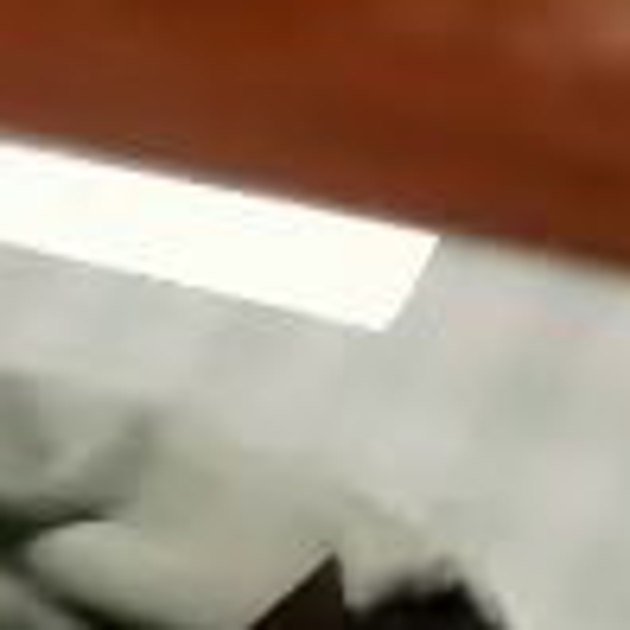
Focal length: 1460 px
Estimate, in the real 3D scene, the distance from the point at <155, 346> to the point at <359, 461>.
13.4 cm
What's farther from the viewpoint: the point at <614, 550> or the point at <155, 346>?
The point at <155, 346>
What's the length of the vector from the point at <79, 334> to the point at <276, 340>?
11.1 cm
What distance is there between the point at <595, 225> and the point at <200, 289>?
20.8 cm
